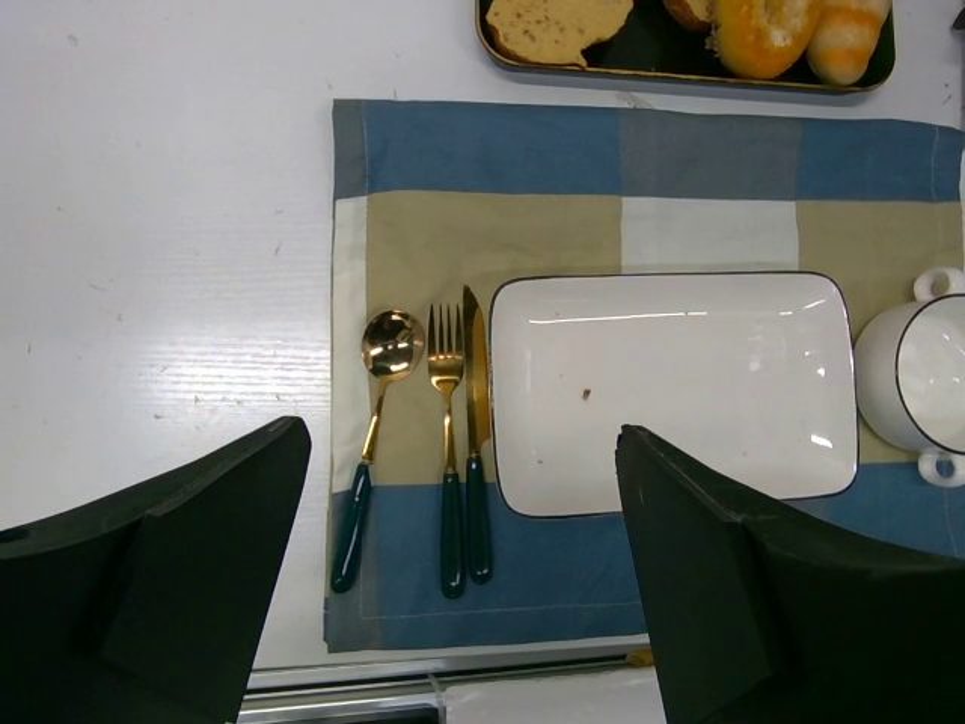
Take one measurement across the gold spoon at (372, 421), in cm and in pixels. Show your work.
Real span ~ 18.2 cm
Edges: (331, 588), (400, 311)
Span in pixels = sqrt((400 - 331)**2 + (588 - 311)**2) = 285 px
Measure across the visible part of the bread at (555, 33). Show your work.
Real span ~ 8.6 cm
Edges: (493, 33), (615, 33)
Span in pixels = 615 - 493 = 122 px
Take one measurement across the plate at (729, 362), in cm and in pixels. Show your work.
Real span ~ 24.8 cm
Edges: (493, 399), (852, 383)
Span in pixels = sqrt((852 - 493)**2 + (399 - 383)**2) = 359 px
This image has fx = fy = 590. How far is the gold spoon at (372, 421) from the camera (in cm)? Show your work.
Distance from the camera = focal length * real span / span in pixels = 590 * 18.2 / 285 = 37.7 cm
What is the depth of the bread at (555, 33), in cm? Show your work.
Distance from the camera = focal length * real span / span in pixels = 590 * 8.6 / 122 = 41.6 cm
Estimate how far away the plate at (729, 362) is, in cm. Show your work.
Distance from the camera = focal length * real span / span in pixels = 590 * 24.8 / 359 = 40.8 cm
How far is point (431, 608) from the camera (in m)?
0.385
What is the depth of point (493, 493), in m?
0.395
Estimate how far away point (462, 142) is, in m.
0.401
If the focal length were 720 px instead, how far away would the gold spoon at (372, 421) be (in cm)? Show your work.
Distance from the camera = focal length * real span / span in pixels = 720 * 18.2 / 285 = 46.0 cm
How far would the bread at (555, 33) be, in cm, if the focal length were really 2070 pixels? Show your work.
Distance from the camera = focal length * real span / span in pixels = 2070 * 8.6 / 122 = 145.9 cm
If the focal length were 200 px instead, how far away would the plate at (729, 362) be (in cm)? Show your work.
Distance from the camera = focal length * real span / span in pixels = 200 * 24.8 / 359 = 13.8 cm
